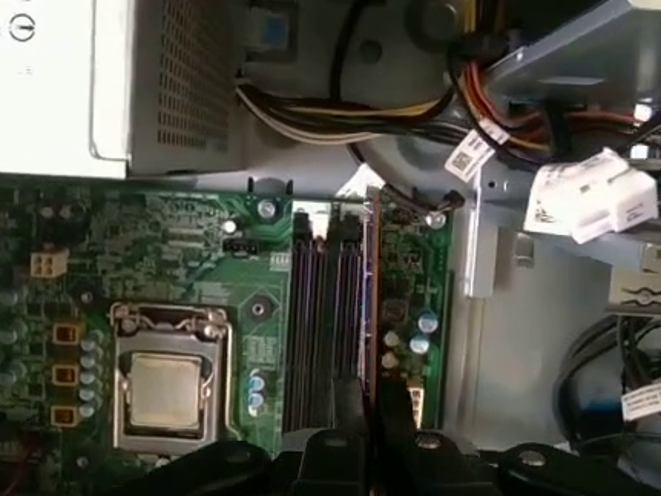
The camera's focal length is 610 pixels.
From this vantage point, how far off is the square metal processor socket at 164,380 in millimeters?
About 262 mm
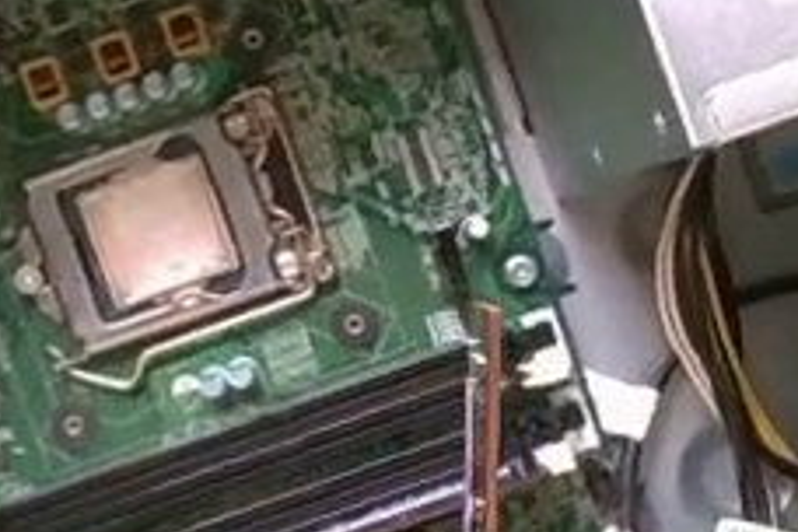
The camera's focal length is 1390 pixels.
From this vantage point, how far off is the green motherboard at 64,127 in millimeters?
About 340 mm
